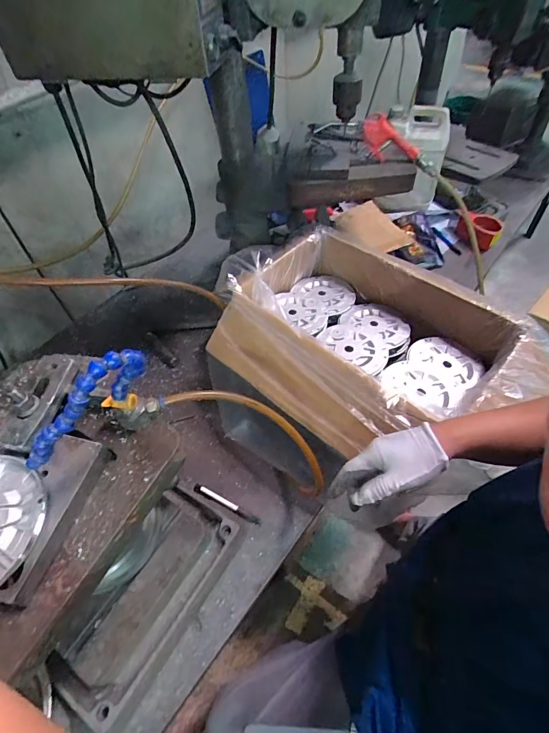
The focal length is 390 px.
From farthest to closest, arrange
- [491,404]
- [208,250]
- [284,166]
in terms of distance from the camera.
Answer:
[208,250] > [284,166] > [491,404]

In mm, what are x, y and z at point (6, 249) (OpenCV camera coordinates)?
(-673, -294, 979)

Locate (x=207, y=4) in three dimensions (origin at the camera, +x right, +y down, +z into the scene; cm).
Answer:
(-8.6, -46.6, 50.2)

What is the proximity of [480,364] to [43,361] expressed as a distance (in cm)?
67.9

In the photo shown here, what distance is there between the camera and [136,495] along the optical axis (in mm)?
404

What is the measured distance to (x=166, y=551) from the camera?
0.594 m

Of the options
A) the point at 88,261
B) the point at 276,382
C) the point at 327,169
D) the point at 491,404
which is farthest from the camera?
the point at 88,261

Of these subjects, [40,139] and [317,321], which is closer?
[317,321]

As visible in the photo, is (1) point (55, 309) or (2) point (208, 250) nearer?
(1) point (55, 309)

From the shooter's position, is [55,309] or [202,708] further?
[55,309]

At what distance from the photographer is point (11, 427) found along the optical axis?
0.411m

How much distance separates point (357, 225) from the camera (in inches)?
41.70

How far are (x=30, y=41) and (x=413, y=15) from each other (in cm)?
112.8

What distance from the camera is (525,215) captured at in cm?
150.2

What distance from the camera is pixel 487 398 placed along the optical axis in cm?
55.0

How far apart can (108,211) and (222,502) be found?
979 millimetres

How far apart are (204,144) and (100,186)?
327 mm

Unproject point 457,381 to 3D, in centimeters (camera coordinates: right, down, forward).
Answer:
(31.5, 2.5, 66.9)

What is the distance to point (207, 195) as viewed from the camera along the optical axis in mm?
1355

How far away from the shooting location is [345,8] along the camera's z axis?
0.562 metres

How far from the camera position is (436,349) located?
2.358 feet

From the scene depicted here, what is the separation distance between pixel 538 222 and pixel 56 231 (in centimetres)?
207.5

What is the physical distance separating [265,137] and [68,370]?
733mm
